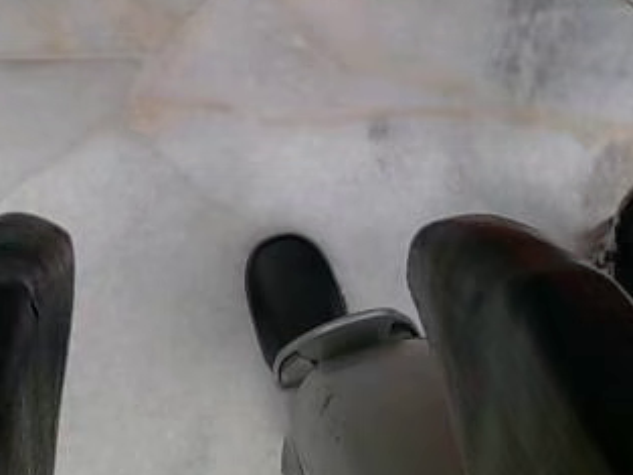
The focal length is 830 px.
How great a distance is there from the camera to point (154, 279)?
0.633 meters

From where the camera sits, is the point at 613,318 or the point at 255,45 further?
the point at 255,45

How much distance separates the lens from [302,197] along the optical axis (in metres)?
0.643

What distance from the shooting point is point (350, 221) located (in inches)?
25.53

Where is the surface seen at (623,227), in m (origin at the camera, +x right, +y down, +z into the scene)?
(0.229, -0.008, 0.666)

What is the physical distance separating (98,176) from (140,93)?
0.072 metres

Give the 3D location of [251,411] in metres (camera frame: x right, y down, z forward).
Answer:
(-0.049, 0.133, 0.644)

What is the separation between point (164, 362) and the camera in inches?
25.04

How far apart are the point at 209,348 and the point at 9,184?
0.654ft

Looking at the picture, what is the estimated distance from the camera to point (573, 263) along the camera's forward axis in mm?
85

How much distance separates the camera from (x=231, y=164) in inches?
25.00

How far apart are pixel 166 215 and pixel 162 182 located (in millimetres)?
25

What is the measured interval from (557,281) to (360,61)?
57.7cm

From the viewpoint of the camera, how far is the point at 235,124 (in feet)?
2.078

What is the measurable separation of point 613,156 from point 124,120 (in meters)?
0.373

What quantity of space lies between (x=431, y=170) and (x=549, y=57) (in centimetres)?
12.3

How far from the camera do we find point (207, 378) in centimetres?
64.0

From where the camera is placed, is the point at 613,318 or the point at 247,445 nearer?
the point at 613,318

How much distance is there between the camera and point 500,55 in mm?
653

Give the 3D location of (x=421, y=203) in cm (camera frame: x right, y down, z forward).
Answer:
(8.0, -2.6, 65.5)

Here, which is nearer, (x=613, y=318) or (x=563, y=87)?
(x=613, y=318)
